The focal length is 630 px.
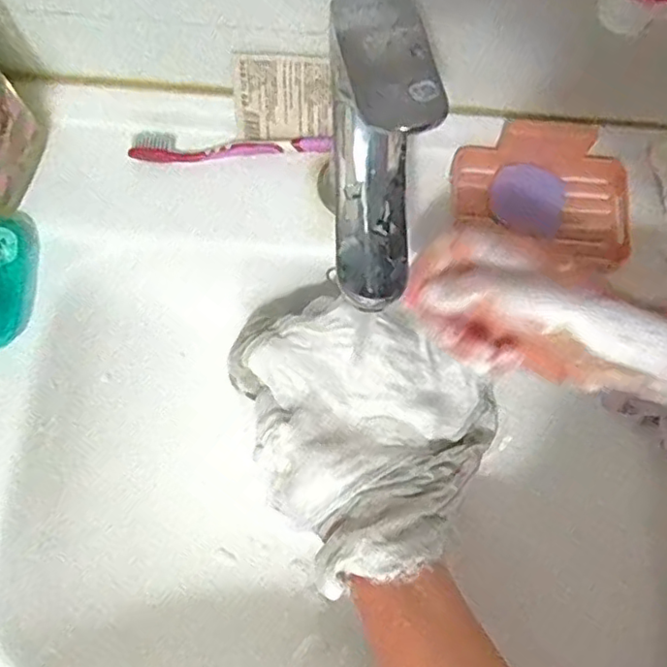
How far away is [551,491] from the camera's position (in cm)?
46.3

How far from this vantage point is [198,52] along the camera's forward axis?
1.371 feet

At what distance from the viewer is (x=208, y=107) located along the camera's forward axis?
0.45m

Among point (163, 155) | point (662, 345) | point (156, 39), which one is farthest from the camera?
point (163, 155)

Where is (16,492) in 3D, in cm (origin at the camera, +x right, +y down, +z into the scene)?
(-21.1, 10.6, 41.7)

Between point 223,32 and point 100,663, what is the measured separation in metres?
0.41

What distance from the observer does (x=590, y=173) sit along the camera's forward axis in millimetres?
457

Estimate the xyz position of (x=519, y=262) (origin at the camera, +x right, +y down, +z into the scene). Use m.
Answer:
(0.099, -0.038, 0.333)

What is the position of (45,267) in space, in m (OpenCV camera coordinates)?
(-0.204, -0.047, 0.442)

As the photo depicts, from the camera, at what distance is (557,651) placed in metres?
0.43

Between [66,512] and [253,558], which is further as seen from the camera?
[253,558]

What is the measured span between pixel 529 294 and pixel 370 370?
0.14 m

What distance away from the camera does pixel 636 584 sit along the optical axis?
0.43 metres

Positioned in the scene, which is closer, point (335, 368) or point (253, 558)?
point (335, 368)

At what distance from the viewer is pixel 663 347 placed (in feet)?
0.97

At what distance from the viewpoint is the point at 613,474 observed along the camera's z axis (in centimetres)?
44.4

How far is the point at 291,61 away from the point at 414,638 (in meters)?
0.36

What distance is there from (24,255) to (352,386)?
0.801ft

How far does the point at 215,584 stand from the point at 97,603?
0.283ft

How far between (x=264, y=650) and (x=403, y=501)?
16.6 cm

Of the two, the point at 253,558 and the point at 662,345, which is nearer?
the point at 662,345

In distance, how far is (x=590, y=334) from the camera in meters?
0.30

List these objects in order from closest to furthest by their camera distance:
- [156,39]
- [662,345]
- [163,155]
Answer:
[662,345] → [156,39] → [163,155]
